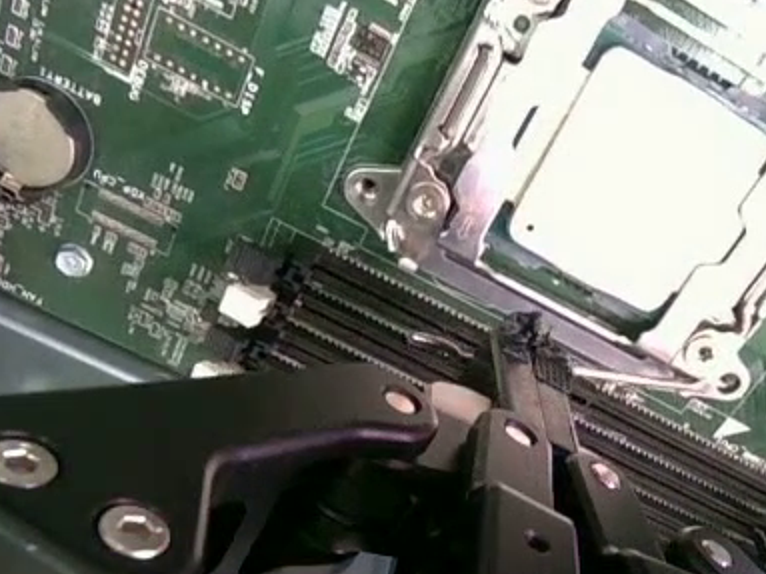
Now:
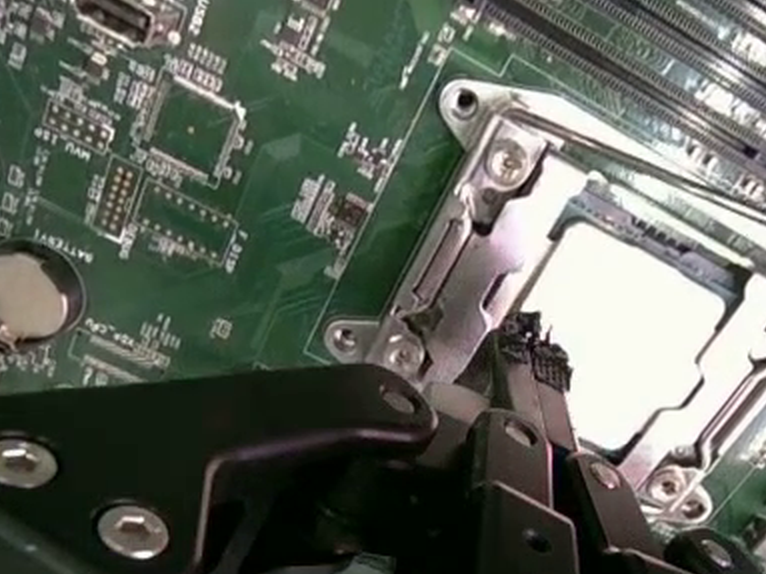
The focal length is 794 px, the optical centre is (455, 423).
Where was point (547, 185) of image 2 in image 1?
[583, 4]
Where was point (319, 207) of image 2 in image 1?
[340, 39]
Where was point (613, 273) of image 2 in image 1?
[652, 105]
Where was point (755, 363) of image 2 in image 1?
out of view
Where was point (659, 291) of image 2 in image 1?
[700, 126]
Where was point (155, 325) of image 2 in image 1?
[166, 175]
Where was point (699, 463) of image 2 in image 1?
[737, 327]
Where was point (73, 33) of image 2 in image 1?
out of view
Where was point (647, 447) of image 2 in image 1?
[683, 308]
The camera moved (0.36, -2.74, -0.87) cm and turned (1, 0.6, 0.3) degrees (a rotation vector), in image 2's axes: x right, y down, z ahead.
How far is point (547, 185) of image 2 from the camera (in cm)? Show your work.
In image 1: (583, 4)
Lens distortion: small
With the camera's turn undone = (583, 4) rotated by (-1, -0.6, -0.3) degrees = (571, 22)
Parallax in y = 22 − 185 = -163 px
Pixels from centre = 22 − 423 = -401 px
Depth = (focal length × move down − pixels from centre × move ahead) ÷ parallax = (794 × (-2.74) − (-401) × (-0.87)) ÷ (-163) = (-2175.56 − 348.87) ÷ (-163) = -2524.43 ÷ (-163) = 15.5 cm
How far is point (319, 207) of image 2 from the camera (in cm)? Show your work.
In image 1: (340, 39)
Lens distortion: small
With the camera's turn undone = (340, 39) rotated by (-1, -0.6, -0.3) degrees = (331, 56)
Parallax in y = 56 − 207 = -151 px
Pixels from centre = 56 − 423 = -367 px
Depth = (focal length × move down − pixels from centre × move ahead) ÷ parallax = (794 × (-2.74) − (-367) × (-0.87)) ÷ (-151) = (-2175.56 − 319.29) ÷ (-151) = -2494.85 ÷ (-151) = 16.5 cm
